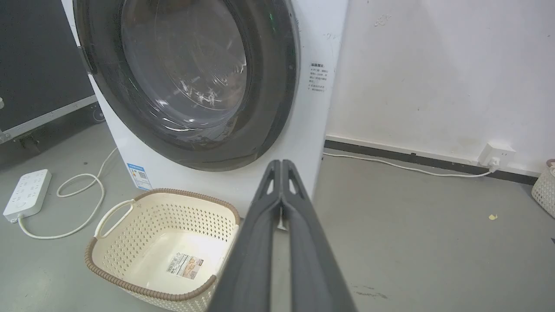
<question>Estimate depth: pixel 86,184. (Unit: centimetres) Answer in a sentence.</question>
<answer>From where the picture was taken, pixel 86,184 is about 78.6 cm away.</answer>
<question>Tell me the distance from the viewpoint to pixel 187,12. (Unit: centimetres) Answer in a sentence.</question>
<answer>The camera sees pixel 187,12 at a depth of 39.2 cm.</answer>
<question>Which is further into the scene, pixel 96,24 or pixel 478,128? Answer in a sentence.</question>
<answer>In this photo, of pixel 96,24 and pixel 478,128, the more distant one is pixel 478,128.</answer>
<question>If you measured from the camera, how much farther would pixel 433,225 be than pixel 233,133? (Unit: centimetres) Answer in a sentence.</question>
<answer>Pixel 433,225 is farther from the camera than pixel 233,133 by 25.1 cm.</answer>
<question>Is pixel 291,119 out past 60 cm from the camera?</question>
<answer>no</answer>
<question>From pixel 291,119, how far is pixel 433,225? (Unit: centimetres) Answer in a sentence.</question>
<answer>Pixel 291,119 and pixel 433,225 are 63.0 cm apart.</answer>
